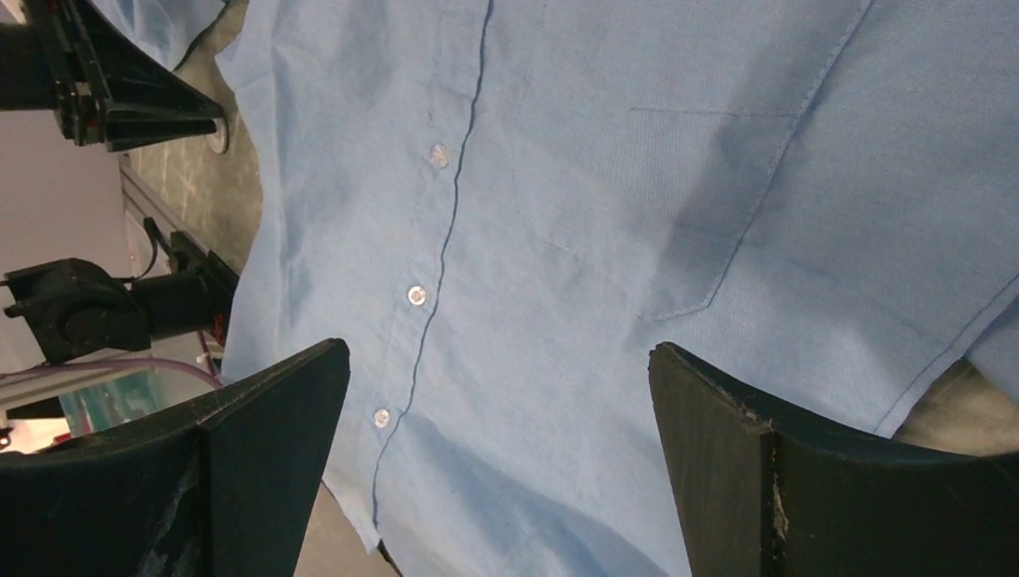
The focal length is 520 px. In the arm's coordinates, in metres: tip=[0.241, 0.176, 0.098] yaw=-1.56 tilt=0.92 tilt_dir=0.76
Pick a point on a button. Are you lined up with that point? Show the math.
Button: pixel (415, 295)
Going straight down, the gripper lands at: (637, 297)
Error right in the image: about -0.146 m
Error up in the image: about -0.026 m
Image right, in the arm's axes = (cos(yaw), sin(yaw)) = (cos(-1.56), sin(-1.56)) = (0.011, -1.000)
Image up, in the arm's axes = (-sin(yaw), cos(yaw)) = (1.000, 0.011)
Move = error right * image right + error up * image up = -0.146 * (0.011, -1.000) + (-0.026) * (1.000, 0.011) = (-0.028, 0.146) m
Goal = tip + move = (0.241, 0.176) + (-0.028, 0.146) = (0.213, 0.322) m
Distance to move = sqrt((-0.028)^2 + 0.146^2) = 0.149 m
Lined up (within 0.02 m)? 0.149 >= 0.02, so no
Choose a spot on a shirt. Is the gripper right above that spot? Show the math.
Shirt: pixel (582, 179)
Going straight down, the gripper lands at: (637, 297)
Error right in the image: about -0.029 m
Error up in the image: about 0.044 m
Image right, in the arm's axes = (cos(yaw), sin(yaw)) = (cos(-1.56), sin(-1.56)) = (0.011, -1.000)
Image up, in the arm's axes = (-sin(yaw), cos(yaw)) = (1.000, 0.011)
Move = error right * image right + error up * image up = -0.029 * (0.011, -1.000) + 0.044 * (1.000, 0.011) = (0.044, 0.029) m
Goal = tip + move = (0.241, 0.176) + (0.044, 0.029) = (0.285, 0.205) m
Distance to move = sqrt(0.044^2 + 0.029^2) = 0.053 m
Lined up (within 0.02 m)? 0.053 >= 0.02, so no
